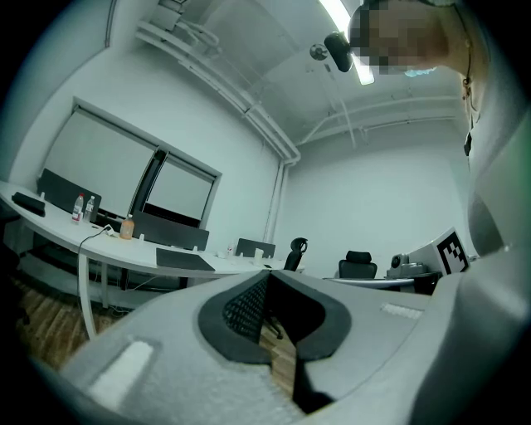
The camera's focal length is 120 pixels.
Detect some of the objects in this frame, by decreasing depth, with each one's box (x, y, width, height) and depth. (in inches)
black desk divider: [236, 238, 39, 21], 67.5 in
black office chair: [339, 251, 39, 28], 54.1 in
black office chair: [265, 237, 43, 103], 52.2 in
white cup: [254, 248, 10, 18], 51.7 in
black desk divider: [133, 211, 76, 40], 36.9 in

